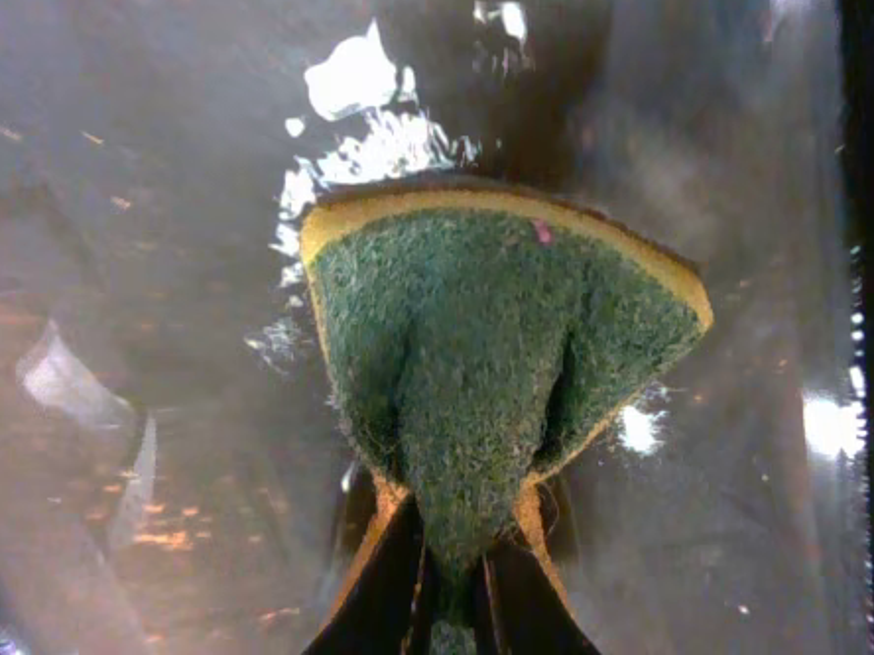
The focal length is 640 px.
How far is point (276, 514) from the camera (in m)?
0.123
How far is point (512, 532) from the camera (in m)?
0.080
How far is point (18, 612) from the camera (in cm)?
13.6
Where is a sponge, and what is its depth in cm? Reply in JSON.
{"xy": [506, 311], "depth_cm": 8.1}
